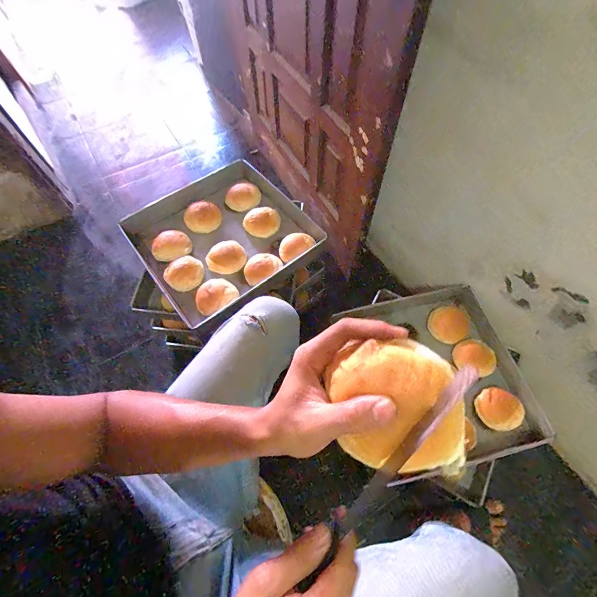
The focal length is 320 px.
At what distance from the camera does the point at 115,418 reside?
32.7cm

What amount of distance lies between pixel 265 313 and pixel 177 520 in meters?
0.336

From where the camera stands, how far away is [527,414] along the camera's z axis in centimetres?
76.3

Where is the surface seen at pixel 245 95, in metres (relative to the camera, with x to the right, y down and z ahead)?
(-0.252, -0.966, 1.514)

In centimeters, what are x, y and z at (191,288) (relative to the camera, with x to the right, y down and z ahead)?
(-27.9, -2.6, 83.1)

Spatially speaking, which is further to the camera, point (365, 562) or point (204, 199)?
point (204, 199)

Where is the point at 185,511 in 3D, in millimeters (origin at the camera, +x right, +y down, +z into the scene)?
(-150, 283, 421)

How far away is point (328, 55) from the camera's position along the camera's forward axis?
780mm

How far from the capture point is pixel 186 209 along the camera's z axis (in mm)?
910

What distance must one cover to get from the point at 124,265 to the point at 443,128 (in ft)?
3.682

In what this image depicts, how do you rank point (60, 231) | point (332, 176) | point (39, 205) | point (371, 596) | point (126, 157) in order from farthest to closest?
point (126, 157) > point (39, 205) > point (60, 231) > point (332, 176) > point (371, 596)

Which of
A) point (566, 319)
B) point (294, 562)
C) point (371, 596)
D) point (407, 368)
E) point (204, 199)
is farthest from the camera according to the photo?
point (204, 199)

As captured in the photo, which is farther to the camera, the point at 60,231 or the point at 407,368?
the point at 60,231

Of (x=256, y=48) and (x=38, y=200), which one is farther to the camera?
(x=38, y=200)

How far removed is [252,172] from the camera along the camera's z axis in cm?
94.4

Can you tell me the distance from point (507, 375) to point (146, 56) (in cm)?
256.6

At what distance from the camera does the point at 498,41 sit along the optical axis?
0.658 meters

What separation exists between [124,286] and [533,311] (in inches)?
50.86

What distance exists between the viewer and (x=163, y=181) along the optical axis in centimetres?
152.6

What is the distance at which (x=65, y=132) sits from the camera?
1.658 meters

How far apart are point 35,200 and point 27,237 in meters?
0.269

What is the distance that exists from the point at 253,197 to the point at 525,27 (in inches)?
27.93

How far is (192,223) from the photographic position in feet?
3.048
